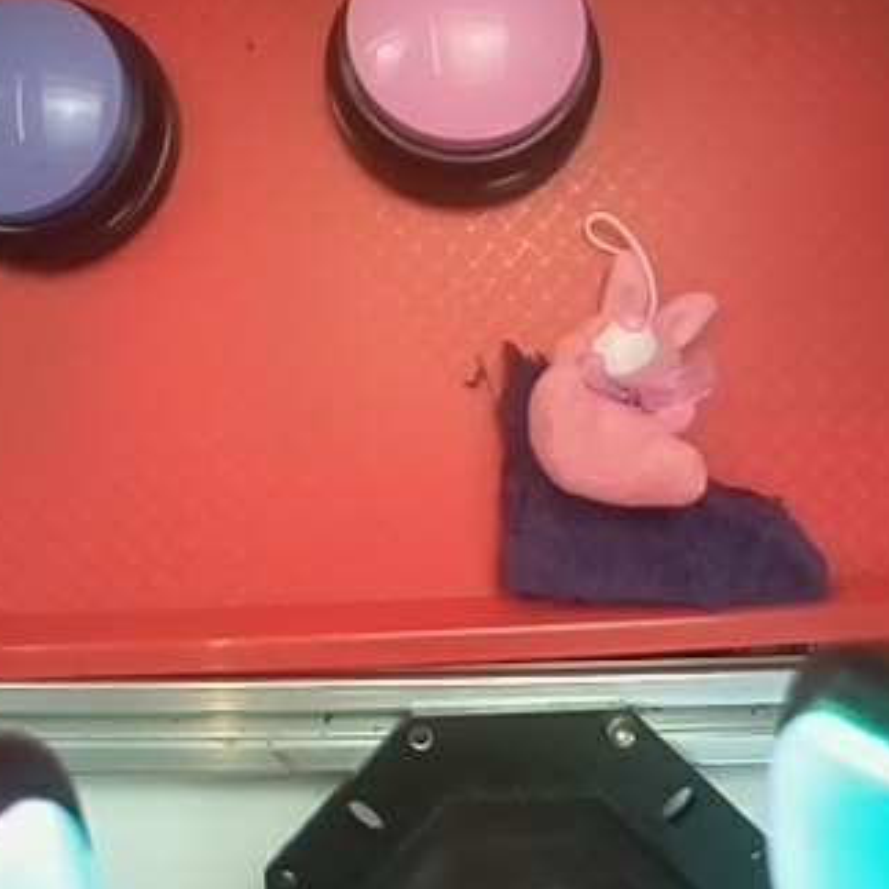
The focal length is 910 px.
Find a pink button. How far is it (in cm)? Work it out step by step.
Pixel: (463, 50)
Endpoints: (339, 38), (590, 38)
Apparent span = 590 - 339 = 251 px
Real span ~ 7.4 cm
Distance from the camera = focal length * real span / apparent span = 910 * 7.4 / 251 = 26.8 cm
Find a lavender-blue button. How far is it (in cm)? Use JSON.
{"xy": [28, 122], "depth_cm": 26.1}
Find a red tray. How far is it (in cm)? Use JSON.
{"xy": [155, 452], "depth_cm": 29.0}
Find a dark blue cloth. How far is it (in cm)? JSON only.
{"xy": [653, 538], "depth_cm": 27.4}
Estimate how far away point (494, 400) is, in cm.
29.3
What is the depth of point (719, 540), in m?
0.273
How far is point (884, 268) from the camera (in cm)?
29.9
